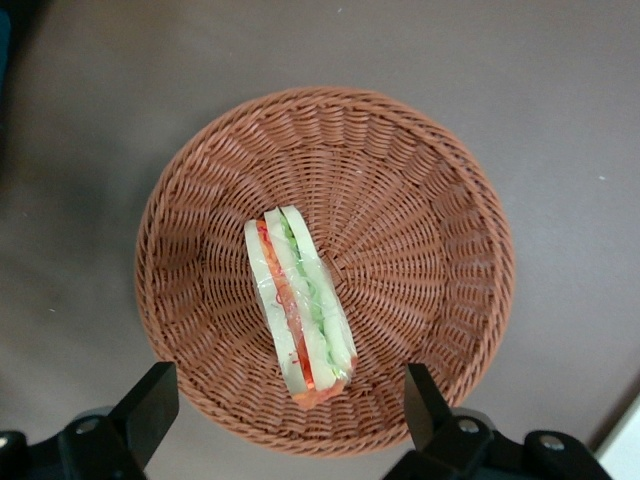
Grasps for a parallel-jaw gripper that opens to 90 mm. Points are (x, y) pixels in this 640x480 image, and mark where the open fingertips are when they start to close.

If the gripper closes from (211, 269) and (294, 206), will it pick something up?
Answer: No

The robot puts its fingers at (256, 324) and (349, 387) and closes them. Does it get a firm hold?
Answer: Yes

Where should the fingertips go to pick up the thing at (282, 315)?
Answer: [[270, 357], [358, 324]]

